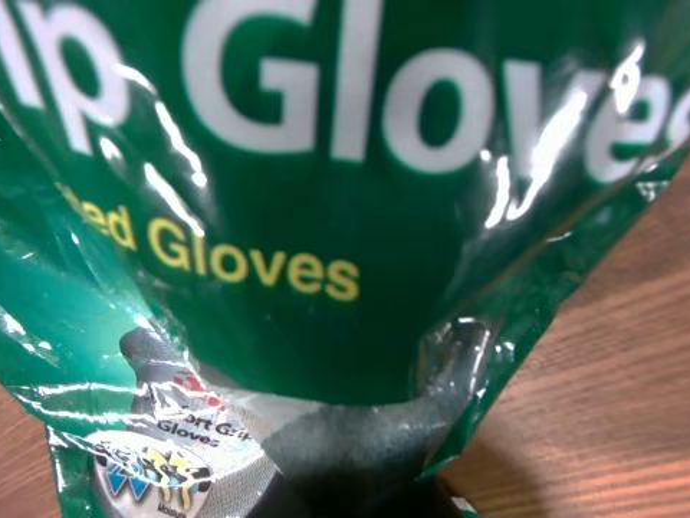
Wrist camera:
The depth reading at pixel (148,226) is 0.055 meters.
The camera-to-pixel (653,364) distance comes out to 0.076 meters.
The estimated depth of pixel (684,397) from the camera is 0.079 meters.
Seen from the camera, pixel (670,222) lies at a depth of 0.061 meters.
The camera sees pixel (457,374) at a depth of 0.066 meters.
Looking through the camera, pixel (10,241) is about 0.081 meters away.
